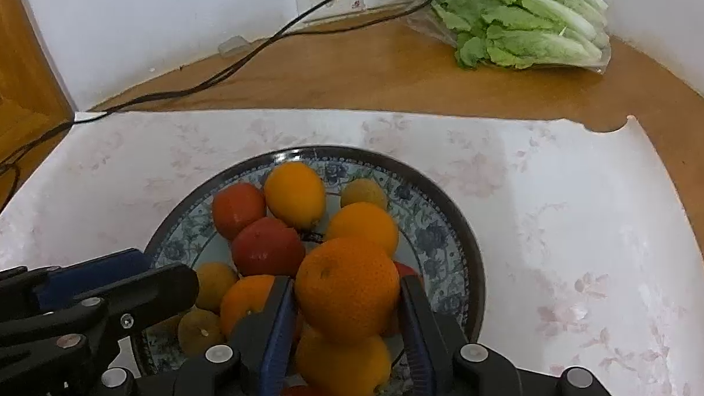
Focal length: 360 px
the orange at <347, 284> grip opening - 3.1 centimetres
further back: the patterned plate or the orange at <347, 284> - the patterned plate
